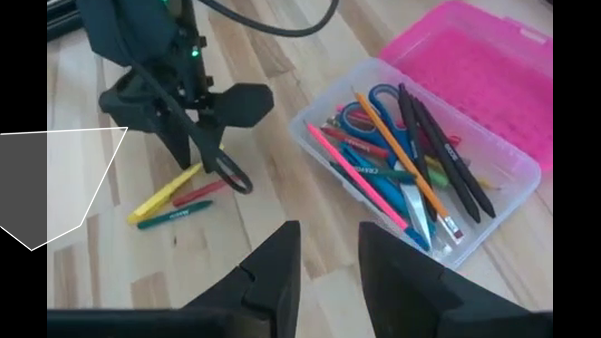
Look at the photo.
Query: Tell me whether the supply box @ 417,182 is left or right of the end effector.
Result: right
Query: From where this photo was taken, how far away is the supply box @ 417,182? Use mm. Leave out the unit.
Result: 346
